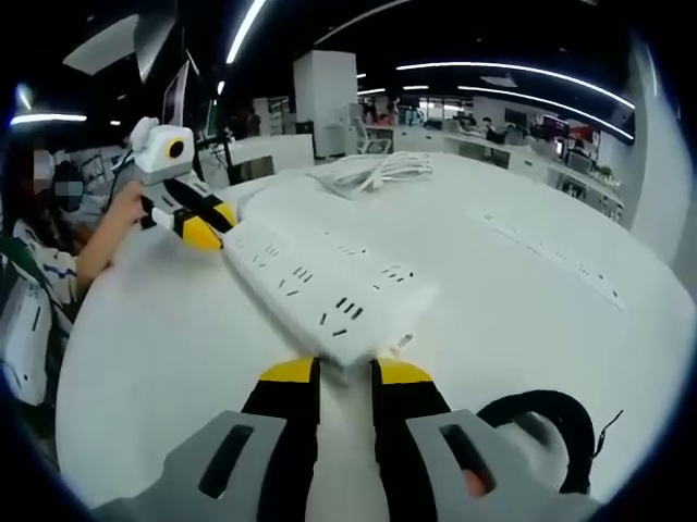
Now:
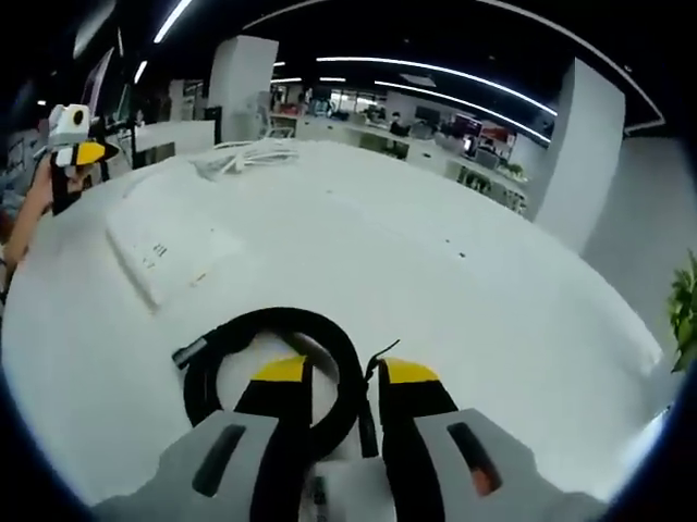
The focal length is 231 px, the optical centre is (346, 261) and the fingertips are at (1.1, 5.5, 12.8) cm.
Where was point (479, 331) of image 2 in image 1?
out of view
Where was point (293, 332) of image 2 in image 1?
[525, 410]
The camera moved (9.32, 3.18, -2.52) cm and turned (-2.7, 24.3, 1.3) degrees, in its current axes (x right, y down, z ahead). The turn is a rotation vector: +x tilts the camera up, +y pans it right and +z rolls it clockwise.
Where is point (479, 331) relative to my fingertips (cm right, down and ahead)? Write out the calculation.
Same point in image 1: out of view, so can't triangulate
Depth by eye ≈ 16.7 cm
Right of the camera ≈ 11.4 cm
Down from the camera ≈ 6.0 cm
Offset = (right, down, depth) - fingertips = (11.4, 6.0, 16.7) - (1.1, 5.5, 12.8) = (10.3, 0.5, 3.9) cm
If I closed now, would that point be between the fingertips? no
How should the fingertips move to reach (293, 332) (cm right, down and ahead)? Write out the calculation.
Same point in image 1: (525, 410)
Lens distortion: too large to triangulate
Depth by eye ≈ 14.1 cm
Right of the camera ≈ -3.4 cm
Down from the camera ≈ 4.6 cm
Offset = (right, down, depth) - fingertips = (-3.4, 4.6, 14.1) - (1.1, 5.5, 12.8) = (-4.5, -0.9, 1.3) cm
If I closed now, would that point be between the fingertips? maybe
